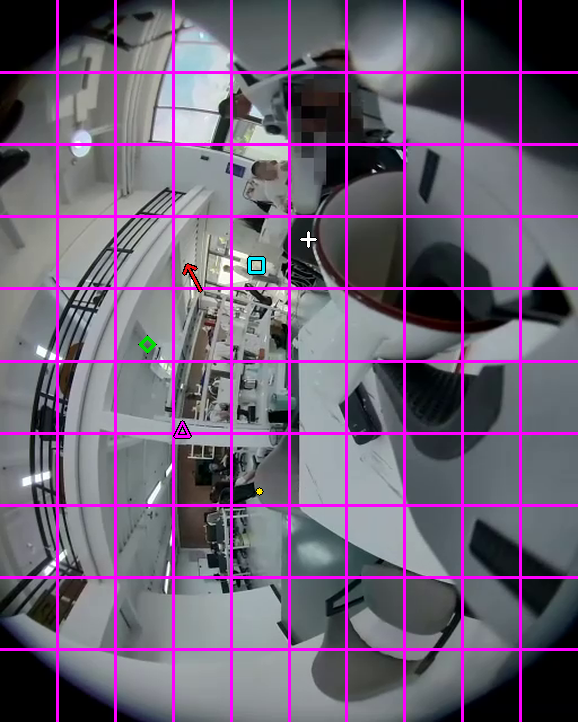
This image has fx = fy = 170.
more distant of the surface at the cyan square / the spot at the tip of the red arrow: the surface at the cyan square
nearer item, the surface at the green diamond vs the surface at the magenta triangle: the surface at the magenta triangle
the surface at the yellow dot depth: 0.73 metres
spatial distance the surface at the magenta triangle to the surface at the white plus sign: 2.27 metres
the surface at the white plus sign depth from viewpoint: 1.10 metres
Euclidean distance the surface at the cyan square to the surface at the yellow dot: 5.85 metres
